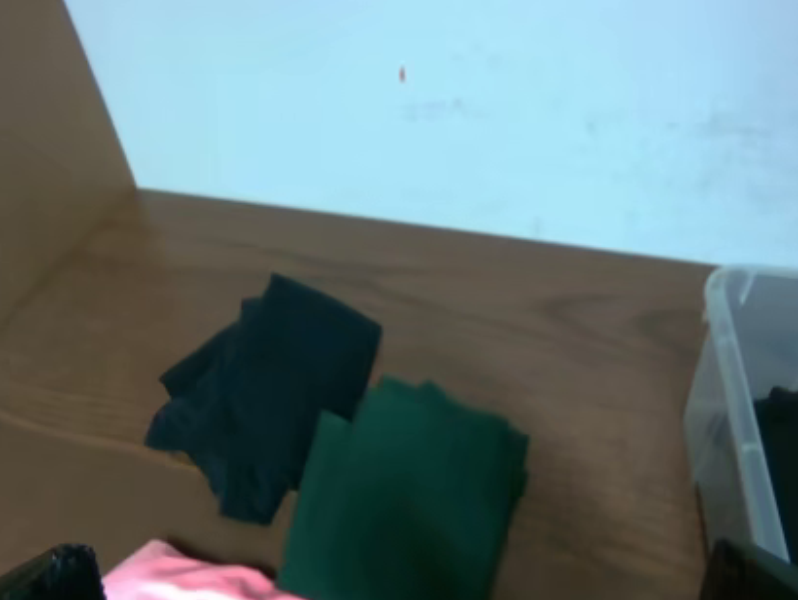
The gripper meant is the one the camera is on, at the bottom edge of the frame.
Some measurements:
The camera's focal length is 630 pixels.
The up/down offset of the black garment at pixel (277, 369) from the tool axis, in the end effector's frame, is 16.6cm down.
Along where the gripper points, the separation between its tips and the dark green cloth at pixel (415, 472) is 25.5cm.
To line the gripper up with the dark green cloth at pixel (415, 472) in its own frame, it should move 1.7cm to the right and 17.3cm down.
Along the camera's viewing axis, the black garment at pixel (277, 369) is 51.1cm out.
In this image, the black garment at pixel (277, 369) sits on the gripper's left.
